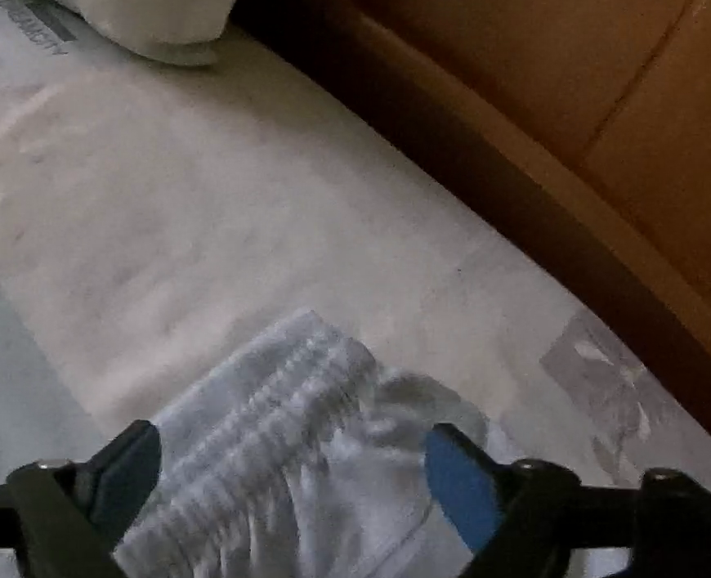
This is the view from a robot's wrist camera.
the point at (296, 515)/the point at (406, 434) closer to camera: point at (296, 515)
closer one (the point at (270, 187), the point at (506, 192)): point at (270, 187)
deeper of the point at (44, 172) and the point at (524, 314): point at (524, 314)
the point at (296, 515) distance from the point at (506, 192) (inches): 12.3
the point at (683, 11) observed depth (inches): 13.5
distance the point at (683, 11) to the point at (44, 172) (inches): 17.2
true distance the point at (270, 187) to the point at (406, 434) (inches): 7.8
